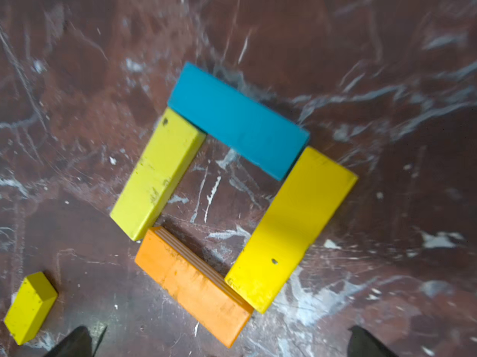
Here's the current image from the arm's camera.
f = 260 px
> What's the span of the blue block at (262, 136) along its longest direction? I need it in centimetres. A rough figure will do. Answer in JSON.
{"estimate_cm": 9}
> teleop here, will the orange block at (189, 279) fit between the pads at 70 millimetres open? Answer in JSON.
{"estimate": true}
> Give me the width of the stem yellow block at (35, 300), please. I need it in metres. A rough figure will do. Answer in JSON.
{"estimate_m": 0.03}
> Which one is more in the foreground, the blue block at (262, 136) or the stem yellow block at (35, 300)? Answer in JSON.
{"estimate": "blue block"}
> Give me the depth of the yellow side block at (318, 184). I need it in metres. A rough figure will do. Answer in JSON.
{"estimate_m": 0.14}
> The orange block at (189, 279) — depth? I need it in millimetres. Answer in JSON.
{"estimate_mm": 171}
